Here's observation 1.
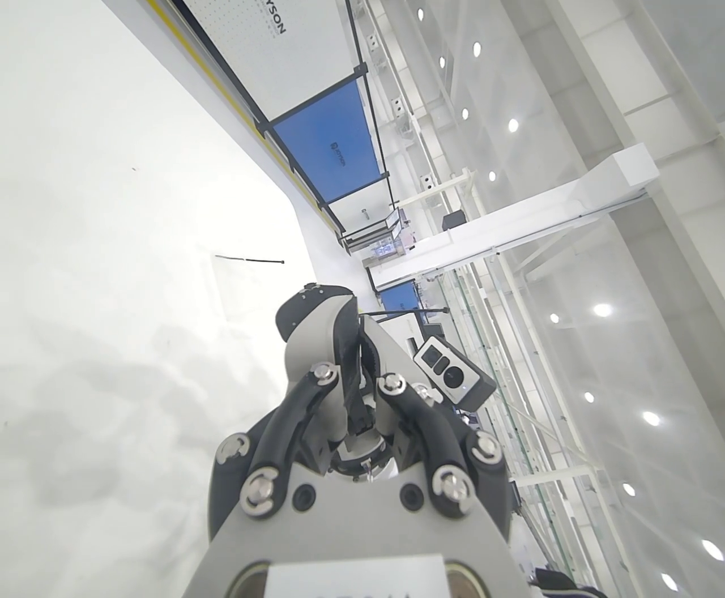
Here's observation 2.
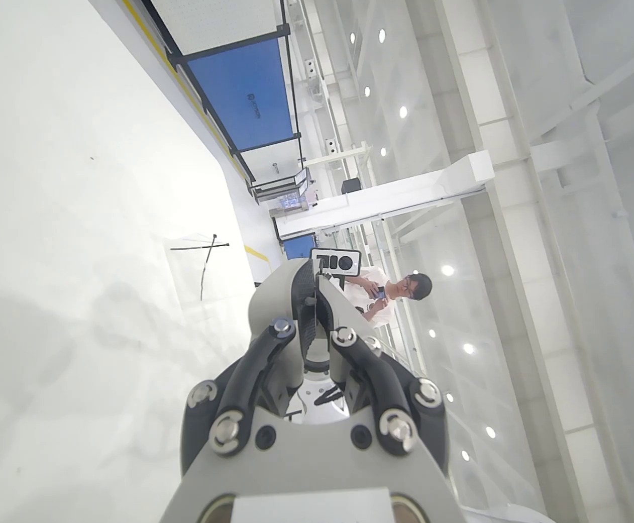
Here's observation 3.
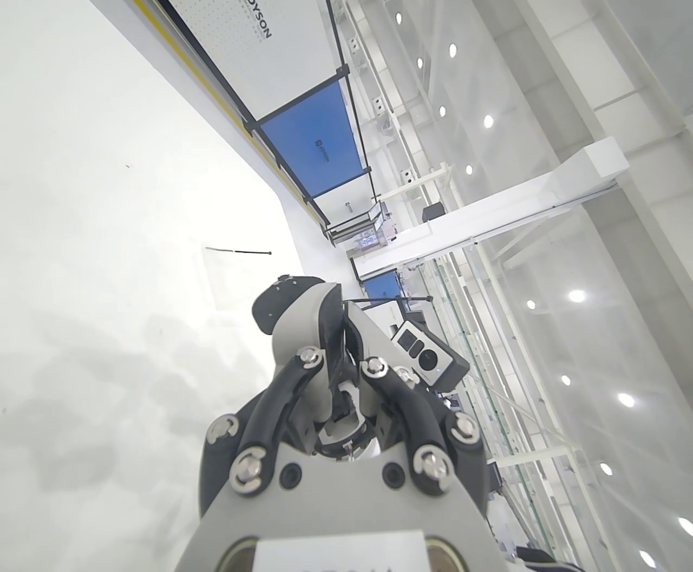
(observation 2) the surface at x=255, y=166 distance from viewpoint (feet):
10
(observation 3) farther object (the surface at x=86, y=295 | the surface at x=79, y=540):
surface at x=86, y=295
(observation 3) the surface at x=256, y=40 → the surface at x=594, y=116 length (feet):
10
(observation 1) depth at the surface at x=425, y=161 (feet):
16
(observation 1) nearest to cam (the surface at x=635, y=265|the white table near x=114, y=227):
white table near x=114, y=227
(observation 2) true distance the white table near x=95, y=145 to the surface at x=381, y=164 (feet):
17
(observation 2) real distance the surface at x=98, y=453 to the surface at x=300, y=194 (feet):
12
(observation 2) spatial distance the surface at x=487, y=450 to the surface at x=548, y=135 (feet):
16
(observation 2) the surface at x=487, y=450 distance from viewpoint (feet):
12
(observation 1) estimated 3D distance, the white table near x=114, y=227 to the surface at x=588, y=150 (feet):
14
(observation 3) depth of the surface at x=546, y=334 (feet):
13
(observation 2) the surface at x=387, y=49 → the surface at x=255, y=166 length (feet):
11
